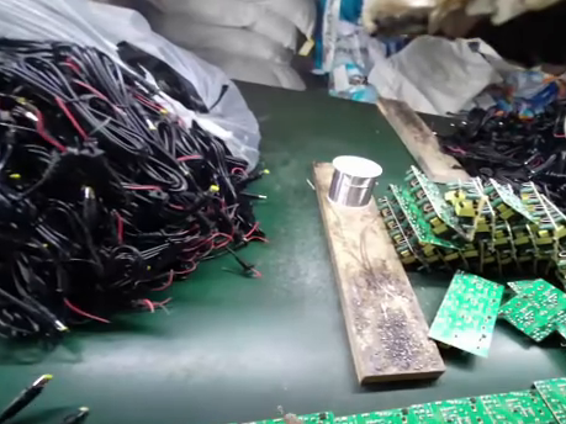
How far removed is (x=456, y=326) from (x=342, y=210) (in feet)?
0.878

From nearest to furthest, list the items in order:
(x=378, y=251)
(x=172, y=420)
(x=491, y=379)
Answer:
1. (x=172, y=420)
2. (x=491, y=379)
3. (x=378, y=251)

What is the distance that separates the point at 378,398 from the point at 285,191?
1.392ft

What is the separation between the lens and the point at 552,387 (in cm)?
27.4

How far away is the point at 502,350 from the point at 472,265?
0.482 feet

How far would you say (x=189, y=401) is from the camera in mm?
293

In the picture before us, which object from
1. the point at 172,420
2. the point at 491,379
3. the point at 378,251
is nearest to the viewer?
the point at 172,420

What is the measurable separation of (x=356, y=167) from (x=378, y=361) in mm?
345

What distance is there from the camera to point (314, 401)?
29.3cm

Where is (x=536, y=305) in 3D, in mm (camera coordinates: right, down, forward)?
(277, 127, 365)

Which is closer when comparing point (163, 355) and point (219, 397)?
point (219, 397)

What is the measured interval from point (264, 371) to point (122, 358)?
0.112 m

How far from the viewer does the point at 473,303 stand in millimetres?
382

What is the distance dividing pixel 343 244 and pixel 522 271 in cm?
25.3

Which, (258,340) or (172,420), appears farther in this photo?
(258,340)

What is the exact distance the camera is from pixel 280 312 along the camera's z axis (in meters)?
0.388

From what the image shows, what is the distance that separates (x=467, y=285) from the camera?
413 millimetres

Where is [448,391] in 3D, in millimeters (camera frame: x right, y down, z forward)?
(150, 222, 307)

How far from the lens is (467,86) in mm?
2329

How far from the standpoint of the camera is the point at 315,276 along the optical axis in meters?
0.440

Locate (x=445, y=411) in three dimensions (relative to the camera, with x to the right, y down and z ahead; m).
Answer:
(0.123, 0.207, 0.253)

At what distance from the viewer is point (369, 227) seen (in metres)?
0.513
